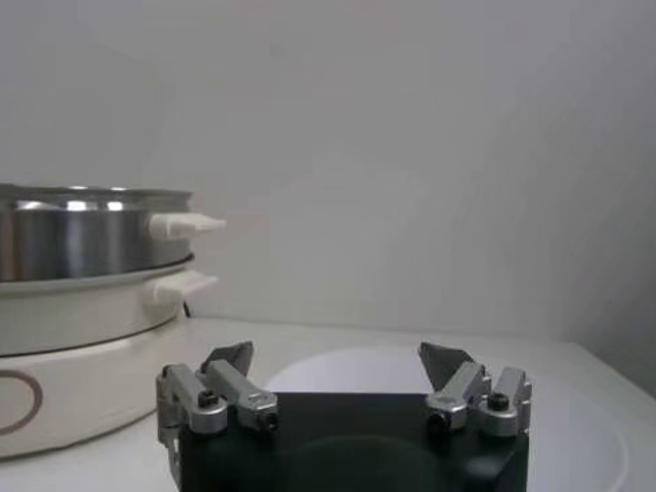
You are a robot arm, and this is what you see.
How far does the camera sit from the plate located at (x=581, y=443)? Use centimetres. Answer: 40 centimetres
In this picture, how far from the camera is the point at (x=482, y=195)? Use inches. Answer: 28 inches
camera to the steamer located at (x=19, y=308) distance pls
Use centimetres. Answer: 34 centimetres
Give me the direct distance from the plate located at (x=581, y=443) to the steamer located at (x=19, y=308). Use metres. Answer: 0.49 metres
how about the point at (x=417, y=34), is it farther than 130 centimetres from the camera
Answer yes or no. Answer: No
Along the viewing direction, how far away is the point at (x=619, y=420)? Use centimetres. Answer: 46 centimetres
